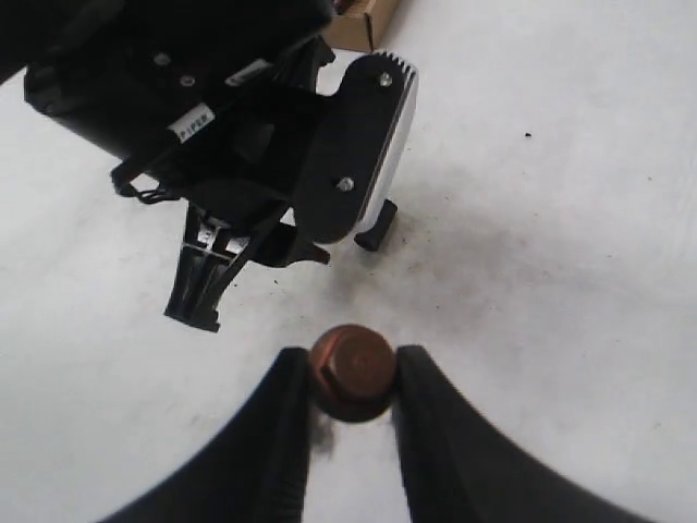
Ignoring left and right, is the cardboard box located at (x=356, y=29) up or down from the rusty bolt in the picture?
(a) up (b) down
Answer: (a)
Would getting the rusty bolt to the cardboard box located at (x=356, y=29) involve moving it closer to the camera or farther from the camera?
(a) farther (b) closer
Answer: (a)
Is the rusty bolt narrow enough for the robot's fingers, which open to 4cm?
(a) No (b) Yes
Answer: (b)
